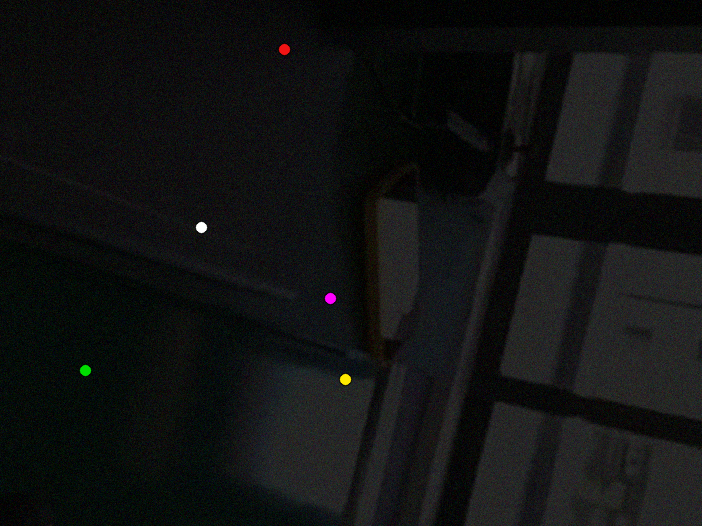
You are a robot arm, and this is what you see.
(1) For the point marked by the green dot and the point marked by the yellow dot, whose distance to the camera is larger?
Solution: the point marked by the yellow dot
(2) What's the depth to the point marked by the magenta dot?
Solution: around 607 mm
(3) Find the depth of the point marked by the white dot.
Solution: around 428 mm
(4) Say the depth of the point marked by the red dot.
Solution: around 474 mm
